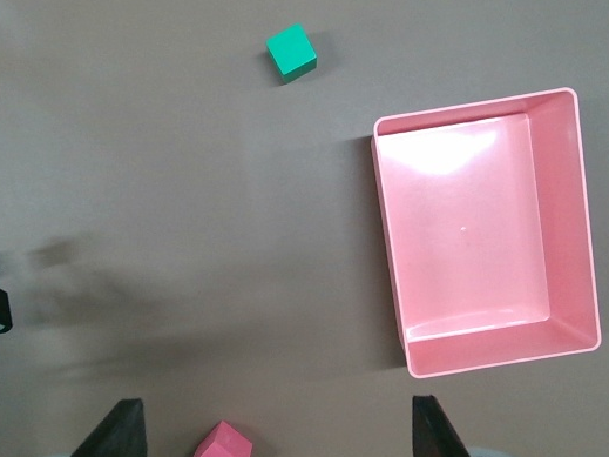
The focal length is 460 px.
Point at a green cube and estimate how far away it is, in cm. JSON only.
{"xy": [295, 56], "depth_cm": 57.0}
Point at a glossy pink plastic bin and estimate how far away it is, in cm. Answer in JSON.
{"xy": [482, 180], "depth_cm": 63.4}
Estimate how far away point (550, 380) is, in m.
0.667
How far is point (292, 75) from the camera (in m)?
0.597
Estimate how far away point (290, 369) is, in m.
0.665
